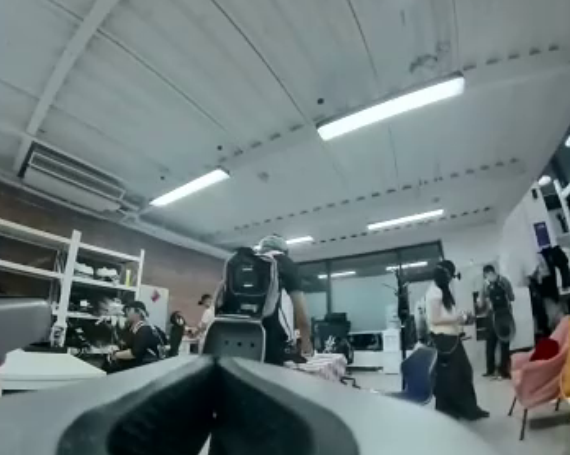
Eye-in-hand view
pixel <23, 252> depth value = 2.0m.
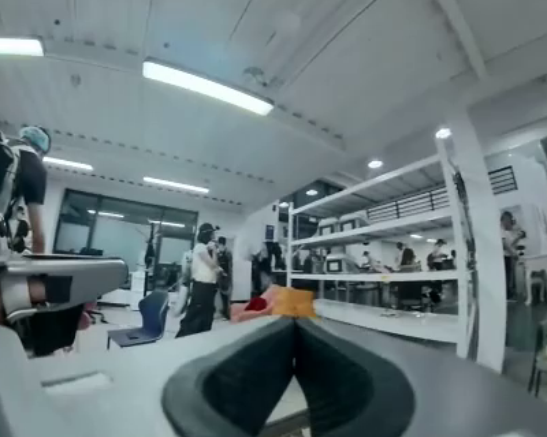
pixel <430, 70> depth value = 1.5m.
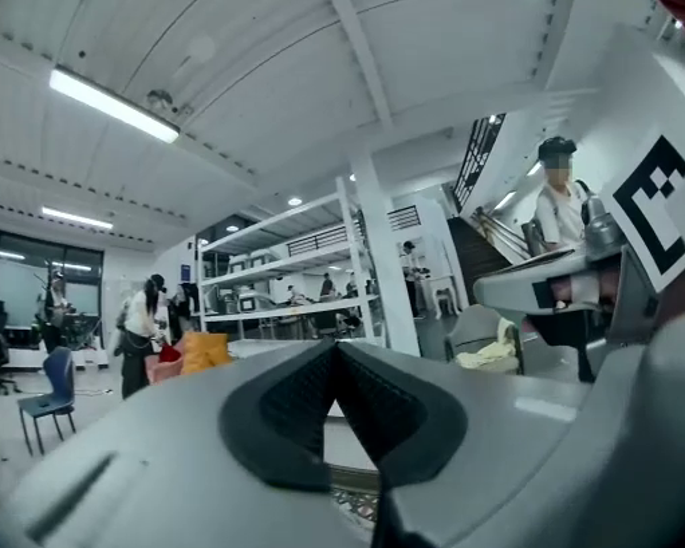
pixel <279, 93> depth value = 1.4m.
